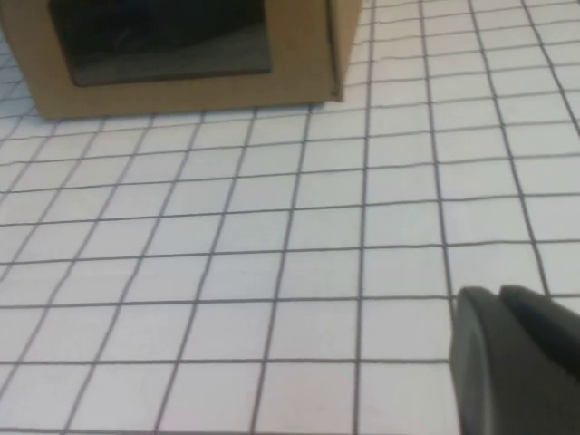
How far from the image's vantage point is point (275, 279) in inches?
12.79

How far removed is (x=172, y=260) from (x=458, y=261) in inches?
6.87

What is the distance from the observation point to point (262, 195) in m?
0.387

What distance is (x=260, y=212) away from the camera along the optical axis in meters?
0.373

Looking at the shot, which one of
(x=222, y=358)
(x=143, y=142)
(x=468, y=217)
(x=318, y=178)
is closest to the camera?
(x=222, y=358)

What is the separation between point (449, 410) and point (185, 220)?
0.694 feet

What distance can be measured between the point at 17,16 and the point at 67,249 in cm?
21.4

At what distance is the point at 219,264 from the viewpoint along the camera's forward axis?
342 mm

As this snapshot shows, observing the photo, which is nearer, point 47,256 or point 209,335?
point 209,335

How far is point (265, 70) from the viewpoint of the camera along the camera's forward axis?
1.502ft

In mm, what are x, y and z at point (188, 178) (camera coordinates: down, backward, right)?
(-35, -416, -72)

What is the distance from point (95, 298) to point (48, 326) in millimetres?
30

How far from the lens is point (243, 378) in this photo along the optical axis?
0.912ft

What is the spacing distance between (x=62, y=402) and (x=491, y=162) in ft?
0.986

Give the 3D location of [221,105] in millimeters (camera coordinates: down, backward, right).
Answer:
(-105, -485, -54)

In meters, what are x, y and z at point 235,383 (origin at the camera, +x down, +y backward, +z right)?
(0.081, -0.276, -0.024)

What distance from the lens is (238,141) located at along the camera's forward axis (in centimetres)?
44.3

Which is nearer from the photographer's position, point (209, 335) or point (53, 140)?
point (209, 335)

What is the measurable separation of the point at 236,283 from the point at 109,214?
127 millimetres

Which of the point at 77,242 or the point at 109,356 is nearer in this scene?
the point at 109,356

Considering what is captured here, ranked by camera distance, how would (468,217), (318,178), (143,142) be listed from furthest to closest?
(143,142), (318,178), (468,217)

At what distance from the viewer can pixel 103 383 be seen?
0.290m

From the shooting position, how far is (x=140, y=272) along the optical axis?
348 millimetres
